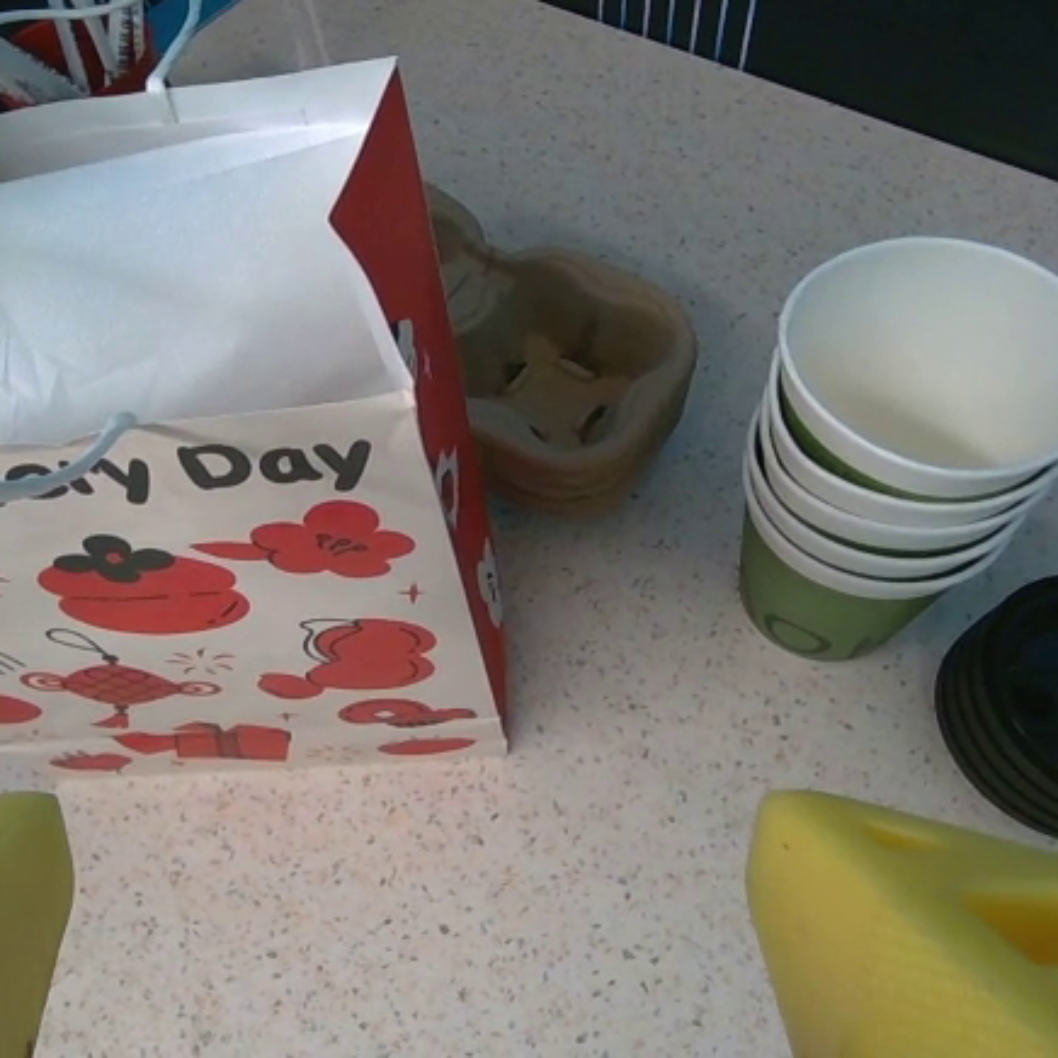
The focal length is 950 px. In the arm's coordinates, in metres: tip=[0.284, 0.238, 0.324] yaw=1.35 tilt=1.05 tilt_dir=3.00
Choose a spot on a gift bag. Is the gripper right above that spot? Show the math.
Gift bag: pixel (251, 583)
Going straight down, the gripper lands at: (526, 1035)
Offset right in the picture ≈ -0.060 m
Offset up in the picture ≈ 0.097 m
Picture right, in the arm's axes = (cos(yaw), sin(yaw)) = (cos(1.35), sin(1.35)) = (0.219, 0.976)
Picture up, in the arm's axes = (-sin(yaw), cos(yaw)) = (-0.976, 0.219)
Move = offset right · picture right + offset up · picture up = -0.060 · (0.219, 0.976) + 0.097 · (-0.976, 0.219) = (-0.108, -0.037) m
Goal = tip + move = (0.284, 0.238) + (-0.108, -0.037) = (0.176, 0.201) m
Distance to move = √((-0.108)² + (-0.037)²) = 0.114 m
Lined up (within 0.02 m)? 0.114 ≥ 0.02, so no
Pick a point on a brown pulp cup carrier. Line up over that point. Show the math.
Brown pulp cup carrier: pixel (573, 348)
Going straight down, the gripper lands at: (526, 1035)
Offset right in the picture ≈ 0.046 m
Offset up in the picture ≈ 0.276 m
Picture right, in the arm's axes = (cos(yaw), sin(yaw)) = (cos(1.35), sin(1.35)) = (0.219, 0.976)
Picture up, in the arm's axes = (-sin(yaw), cos(yaw)) = (-0.976, 0.219)
Move = offset right · picture right + offset up · picture up = 0.046 · (0.219, 0.976) + 0.276 · (-0.976, 0.219) = (-0.259, 0.105) m
Goal = tip + move = (0.284, 0.238) + (-0.259, 0.105) = (0.025, 0.343) m
Distance to move = √((-0.259)² + 0.105²) = 0.279 m
Already lined up (within 0.02 m)? 0.279 ≥ 0.02, so no
